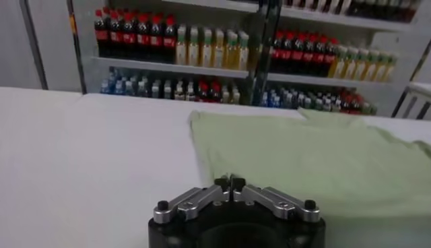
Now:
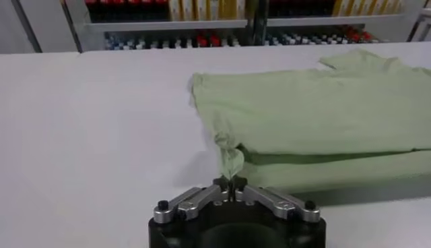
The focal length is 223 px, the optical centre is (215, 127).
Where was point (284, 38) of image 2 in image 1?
[282, 92]
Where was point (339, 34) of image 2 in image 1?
[333, 93]
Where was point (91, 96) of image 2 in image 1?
[86, 146]
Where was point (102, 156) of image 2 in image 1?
[85, 225]
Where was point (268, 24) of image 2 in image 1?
[268, 78]
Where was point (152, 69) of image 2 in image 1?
[152, 121]
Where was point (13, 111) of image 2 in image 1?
out of view
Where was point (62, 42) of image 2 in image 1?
[66, 67]
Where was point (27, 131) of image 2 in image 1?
[7, 184]
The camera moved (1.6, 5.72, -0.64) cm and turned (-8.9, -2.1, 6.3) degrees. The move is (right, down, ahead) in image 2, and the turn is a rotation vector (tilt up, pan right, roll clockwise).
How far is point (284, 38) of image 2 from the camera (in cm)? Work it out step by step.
In image 1: (282, 92)
Lens distortion: small
Without the rotation = (282, 92) rotated by (8.9, 2.1, -6.3) degrees = (287, 47)
Parallax in y = 47 - 38 = 9 px, too small to triangulate
Depth ≈ 144.9 cm
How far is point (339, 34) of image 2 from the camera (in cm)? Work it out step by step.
In image 1: (333, 93)
Lens distortion: small
Without the rotation = (333, 93) rotated by (8.9, 2.1, -6.3) degrees = (342, 41)
Parallax in y = 41 - 34 = 7 px, too small to triangulate
Depth ≈ 152.1 cm
